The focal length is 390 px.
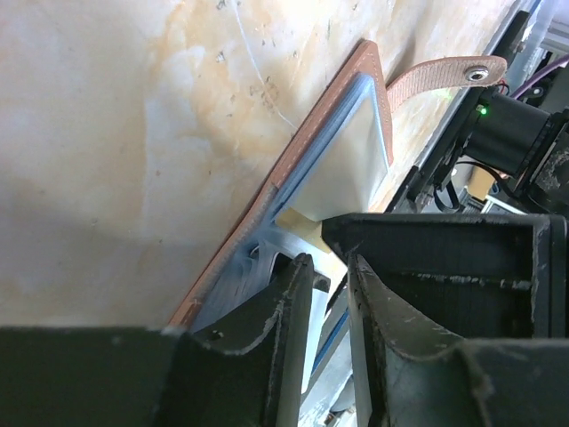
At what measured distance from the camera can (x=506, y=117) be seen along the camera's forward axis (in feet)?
1.004

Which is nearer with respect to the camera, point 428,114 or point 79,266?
point 79,266

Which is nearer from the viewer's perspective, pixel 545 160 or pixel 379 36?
pixel 379 36

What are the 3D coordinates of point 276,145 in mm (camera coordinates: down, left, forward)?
(-20, 2, 115)

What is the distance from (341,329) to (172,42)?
1.179ft

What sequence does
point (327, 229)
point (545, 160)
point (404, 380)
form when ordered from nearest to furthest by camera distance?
point (404, 380) < point (327, 229) < point (545, 160)

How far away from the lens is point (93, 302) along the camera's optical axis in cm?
8.9

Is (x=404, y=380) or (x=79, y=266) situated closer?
(x=404, y=380)

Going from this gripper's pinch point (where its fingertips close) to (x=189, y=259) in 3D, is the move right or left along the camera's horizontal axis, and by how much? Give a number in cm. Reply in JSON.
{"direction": "left", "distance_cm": 4.2}

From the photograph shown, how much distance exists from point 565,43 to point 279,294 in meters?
0.720

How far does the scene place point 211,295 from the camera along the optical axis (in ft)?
0.409

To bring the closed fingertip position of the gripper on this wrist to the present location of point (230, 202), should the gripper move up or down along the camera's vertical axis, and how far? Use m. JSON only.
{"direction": "up", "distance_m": 0.023}

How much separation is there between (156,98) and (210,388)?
2.03 inches

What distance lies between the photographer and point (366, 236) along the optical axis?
152 millimetres

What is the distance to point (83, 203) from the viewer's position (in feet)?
0.239

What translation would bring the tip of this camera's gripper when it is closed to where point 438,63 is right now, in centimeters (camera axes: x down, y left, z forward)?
(-8.3, -5.0, 0.8)

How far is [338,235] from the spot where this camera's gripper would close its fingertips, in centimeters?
1.5

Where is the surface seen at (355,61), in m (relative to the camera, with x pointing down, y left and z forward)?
(-0.049, -0.023, 0.123)

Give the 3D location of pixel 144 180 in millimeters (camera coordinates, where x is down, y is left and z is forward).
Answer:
(-7, 28, 82)

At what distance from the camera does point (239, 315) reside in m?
0.090

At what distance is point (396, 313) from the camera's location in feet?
0.285

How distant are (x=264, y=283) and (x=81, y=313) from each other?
5.5 centimetres

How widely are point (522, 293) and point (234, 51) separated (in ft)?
0.386

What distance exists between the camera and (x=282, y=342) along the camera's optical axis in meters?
0.098

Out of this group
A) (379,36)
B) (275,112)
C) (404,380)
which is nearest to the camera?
(404,380)

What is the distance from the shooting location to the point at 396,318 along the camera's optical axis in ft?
0.274

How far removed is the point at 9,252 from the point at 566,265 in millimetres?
148
